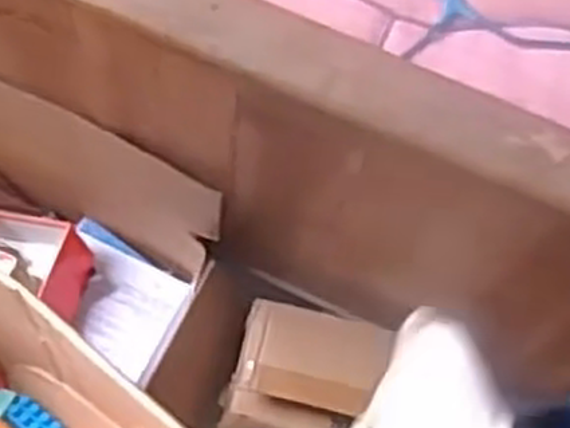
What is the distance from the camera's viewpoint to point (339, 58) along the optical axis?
25.27 inches

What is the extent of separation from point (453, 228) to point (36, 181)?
554 millimetres

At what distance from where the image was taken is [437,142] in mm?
659

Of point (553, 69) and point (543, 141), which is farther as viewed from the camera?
point (553, 69)

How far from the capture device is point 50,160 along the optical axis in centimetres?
115.3

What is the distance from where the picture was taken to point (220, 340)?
1.035m

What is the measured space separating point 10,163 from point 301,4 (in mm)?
438

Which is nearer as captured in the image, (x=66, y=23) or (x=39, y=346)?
(x=66, y=23)

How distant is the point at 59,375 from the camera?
85.6 cm

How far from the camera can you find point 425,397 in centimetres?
46.5

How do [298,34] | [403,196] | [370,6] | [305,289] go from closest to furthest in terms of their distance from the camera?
1. [298,34]
2. [403,196]
3. [370,6]
4. [305,289]

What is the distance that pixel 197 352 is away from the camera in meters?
1.031

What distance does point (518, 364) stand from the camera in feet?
2.910

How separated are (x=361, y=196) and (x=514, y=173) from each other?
6.83 inches

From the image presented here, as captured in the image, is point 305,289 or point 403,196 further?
point 305,289

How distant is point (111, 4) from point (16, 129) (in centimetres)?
51.6

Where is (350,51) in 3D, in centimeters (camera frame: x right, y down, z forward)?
(3.8, -9.7, 64.1)

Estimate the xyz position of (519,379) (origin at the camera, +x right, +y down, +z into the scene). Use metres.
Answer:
(0.193, 0.138, 0.899)

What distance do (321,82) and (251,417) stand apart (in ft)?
1.251

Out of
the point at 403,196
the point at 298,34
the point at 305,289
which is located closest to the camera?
the point at 298,34

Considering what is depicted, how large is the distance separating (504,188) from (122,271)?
57.7 cm

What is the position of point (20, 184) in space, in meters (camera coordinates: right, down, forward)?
(-0.298, -0.034, 1.161)

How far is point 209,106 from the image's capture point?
0.758 m
